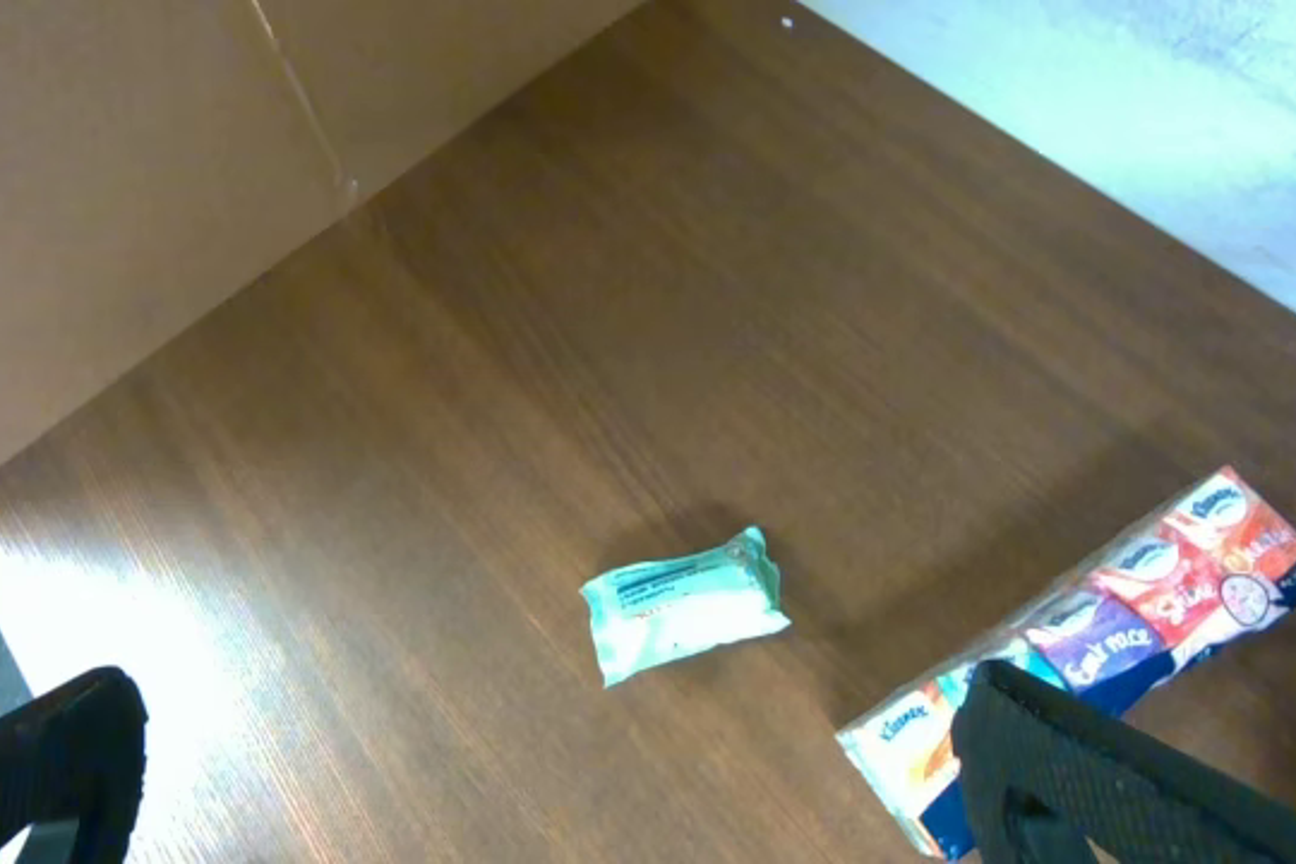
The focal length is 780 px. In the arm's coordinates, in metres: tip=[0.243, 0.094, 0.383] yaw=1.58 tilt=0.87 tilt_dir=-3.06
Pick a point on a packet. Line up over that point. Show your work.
Packet: pixel (678, 608)
Where the gripper would land: (634, 762)
Offset right in the picture ≈ 0.027 m
Offset up in the picture ≈ 0.081 m
Picture right, in the arm's axes = (cos(yaw), sin(yaw)) = (cos(1.58), sin(1.58)) = (-0.009, 1.000)
Picture up, in the arm's axes = (-sin(yaw), cos(yaw)) = (-1.000, -0.009)
Move = offset right × picture right + offset up × picture up = 0.027 × (-0.009, 1.000) + 0.081 × (-1.000, -0.009) = (-0.081, 0.026) m
Goal = tip + move = (0.243, 0.094) + (-0.081, 0.026) = (0.162, 0.120) m
Distance to move = √((-0.081)² + 0.026²) = 0.085 m
Lined up before moving (within 0.02 m)? 0.085 ≥ 0.02, so no
